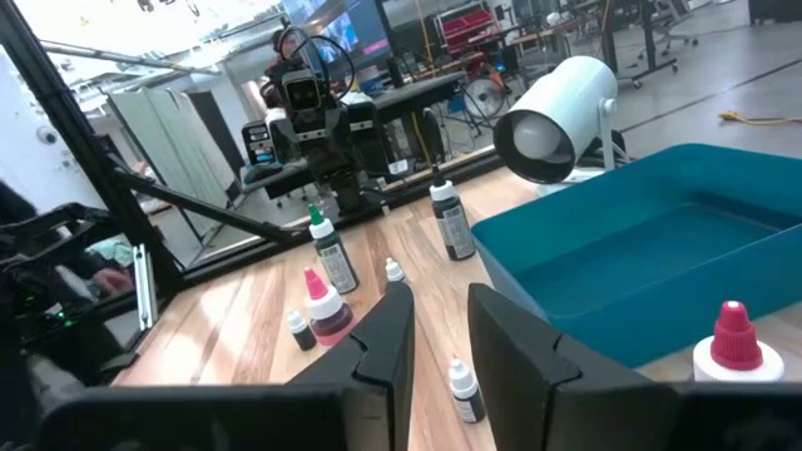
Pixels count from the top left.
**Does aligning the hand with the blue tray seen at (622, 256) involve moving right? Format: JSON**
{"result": true}

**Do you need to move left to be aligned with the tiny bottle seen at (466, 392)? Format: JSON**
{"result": false}

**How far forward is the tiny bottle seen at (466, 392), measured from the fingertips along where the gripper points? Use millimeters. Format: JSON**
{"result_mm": 121}

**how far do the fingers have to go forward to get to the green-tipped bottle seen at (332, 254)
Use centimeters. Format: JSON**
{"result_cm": 36.2}

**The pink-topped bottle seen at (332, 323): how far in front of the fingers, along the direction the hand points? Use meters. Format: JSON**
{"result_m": 0.173}

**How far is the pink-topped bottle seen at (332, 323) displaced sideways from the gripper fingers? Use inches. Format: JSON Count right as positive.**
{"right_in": -2.6}

